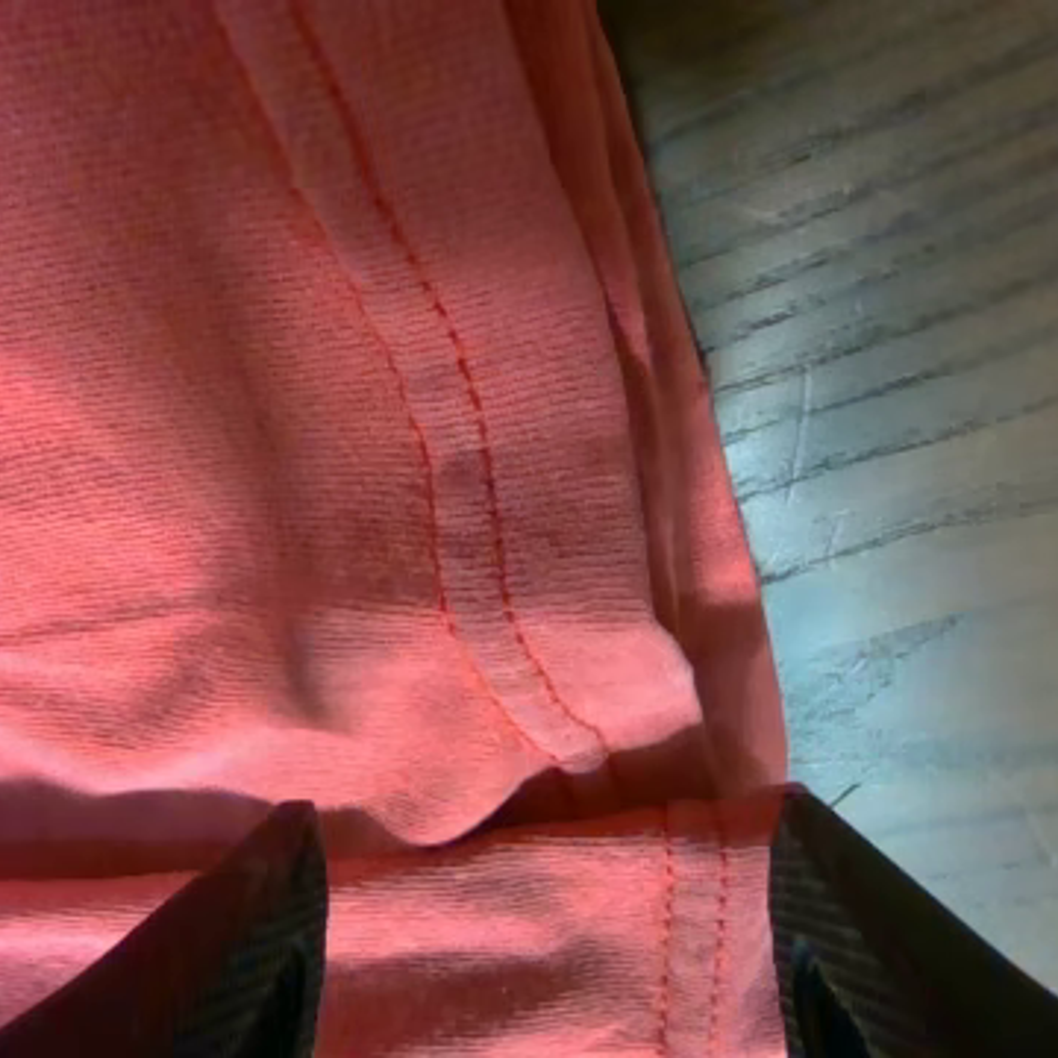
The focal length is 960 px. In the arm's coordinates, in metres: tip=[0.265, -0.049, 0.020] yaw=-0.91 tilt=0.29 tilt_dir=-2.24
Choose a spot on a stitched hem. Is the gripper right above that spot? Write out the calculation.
Stitched hem: at (465, 530)
Where the gripper would land: (528, 717)
Gap right in the image ≈ -0.006 m
Gap up in the image ≈ 0.028 m
Image right, in the arm's axes = (cos(yaw), sin(yaw)) = (cos(-0.91), sin(-0.91)) = (0.614, -0.790)
Image up, in the arm's axes = (-sin(yaw), cos(yaw)) = (0.790, 0.614)
Move = gap right × image right + gap up × image up = -0.006 × (0.614, -0.790) + 0.028 × (0.790, 0.614) = (0.018, 0.022) m
Target = tip + move = (0.265, -0.049) + (0.018, 0.022) = (0.283, -0.027) m
Length of the move = √(0.018² + 0.022²) = 0.028 m
Lined up (within 0.02 m)? 0.028 ≥ 0.02, so no
